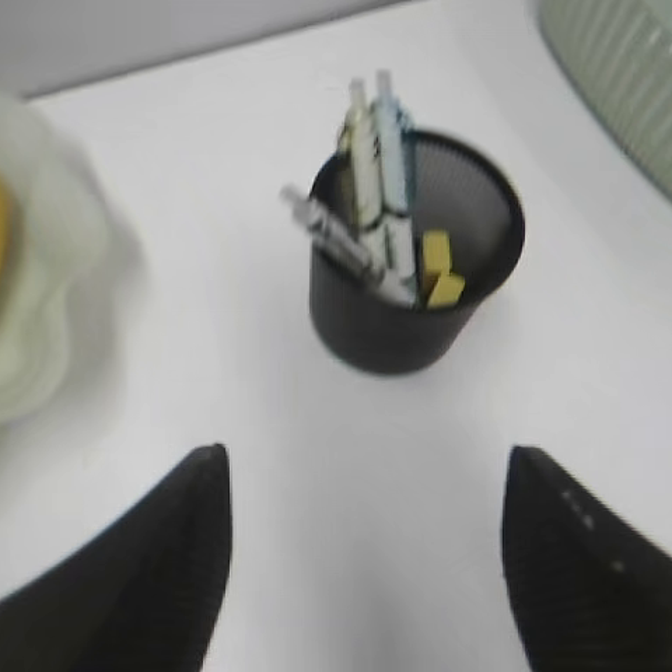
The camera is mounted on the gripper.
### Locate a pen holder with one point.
[415, 252]

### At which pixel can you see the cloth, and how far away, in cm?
I can't tell, because I don't see any cloth.

